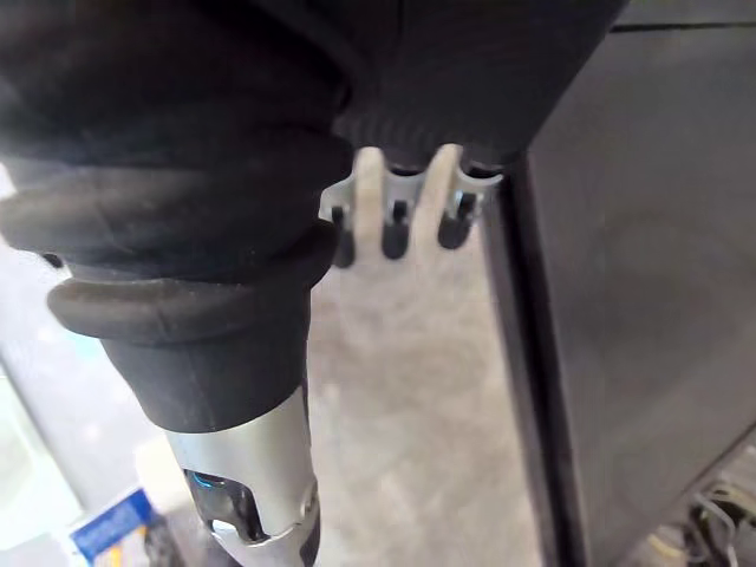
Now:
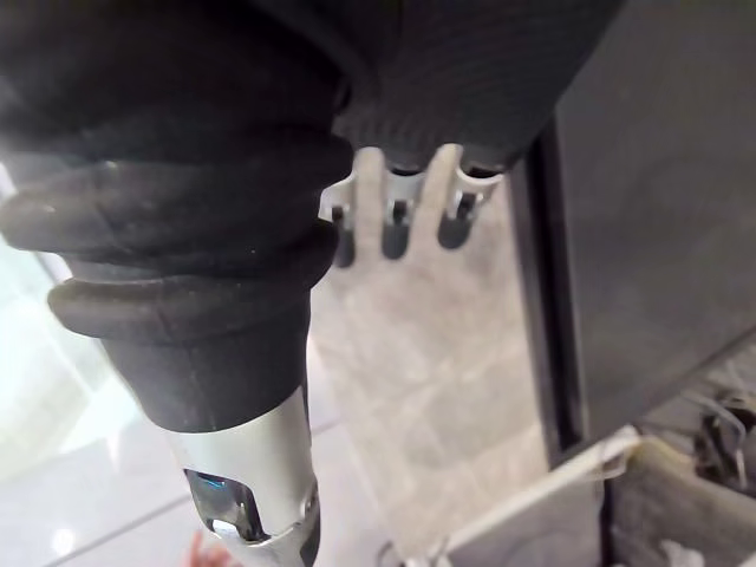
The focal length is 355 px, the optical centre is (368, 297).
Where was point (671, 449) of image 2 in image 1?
[661, 542]
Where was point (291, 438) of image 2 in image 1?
on the gripper
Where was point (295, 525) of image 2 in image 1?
on the gripper
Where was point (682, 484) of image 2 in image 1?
out of view
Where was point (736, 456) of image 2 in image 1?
[728, 553]
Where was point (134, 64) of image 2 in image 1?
on the gripper
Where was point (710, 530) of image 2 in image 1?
out of view
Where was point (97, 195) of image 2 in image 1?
on the gripper
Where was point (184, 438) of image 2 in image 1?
on the gripper
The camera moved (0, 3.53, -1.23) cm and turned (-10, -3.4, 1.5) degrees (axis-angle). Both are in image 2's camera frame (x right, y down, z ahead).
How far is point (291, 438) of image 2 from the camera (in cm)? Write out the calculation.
Same point in image 1: it moves with the camera, so can't triangulate
Depth ≈ 8.7 cm
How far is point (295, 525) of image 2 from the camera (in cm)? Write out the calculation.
Same point in image 1: it moves with the camera, so can't triangulate
Depth ≈ 9.5 cm
